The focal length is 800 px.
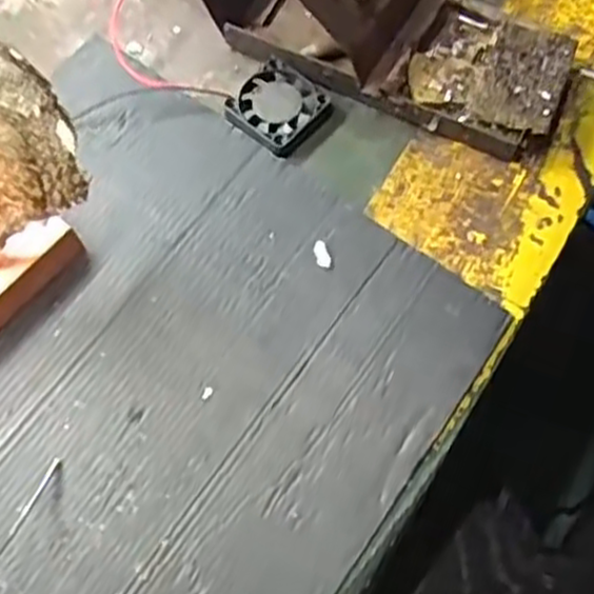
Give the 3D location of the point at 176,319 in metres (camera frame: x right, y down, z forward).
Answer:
(-0.054, 0.010, 0.359)

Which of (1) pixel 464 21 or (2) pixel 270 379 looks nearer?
(2) pixel 270 379

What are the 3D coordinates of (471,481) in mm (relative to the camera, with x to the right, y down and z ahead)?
(249, 262, 1127)

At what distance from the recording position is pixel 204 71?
1.369 feet

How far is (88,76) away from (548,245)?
250 millimetres

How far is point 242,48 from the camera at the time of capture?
41.4cm

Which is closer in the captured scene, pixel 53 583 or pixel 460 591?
pixel 53 583

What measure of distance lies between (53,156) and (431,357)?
0.584 feet

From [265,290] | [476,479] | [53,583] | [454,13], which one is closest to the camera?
[53,583]

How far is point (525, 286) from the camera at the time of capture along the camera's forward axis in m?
0.36

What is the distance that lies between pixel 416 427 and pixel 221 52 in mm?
220

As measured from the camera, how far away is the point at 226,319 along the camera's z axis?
1.184 feet

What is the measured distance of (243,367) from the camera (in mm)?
351

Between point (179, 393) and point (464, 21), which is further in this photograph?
point (464, 21)

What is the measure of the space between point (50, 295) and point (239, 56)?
0.517 ft

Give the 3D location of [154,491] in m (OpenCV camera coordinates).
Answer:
(-0.059, 0.080, 0.335)

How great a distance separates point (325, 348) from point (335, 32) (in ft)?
0.46

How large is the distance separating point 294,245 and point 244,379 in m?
0.07

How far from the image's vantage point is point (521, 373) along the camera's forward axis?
3.522ft

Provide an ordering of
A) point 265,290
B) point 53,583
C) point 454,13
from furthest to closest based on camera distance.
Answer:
point 454,13 > point 265,290 > point 53,583

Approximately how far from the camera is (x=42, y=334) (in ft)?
1.19

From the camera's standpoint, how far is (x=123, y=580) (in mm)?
322

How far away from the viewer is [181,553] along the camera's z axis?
32.5 centimetres
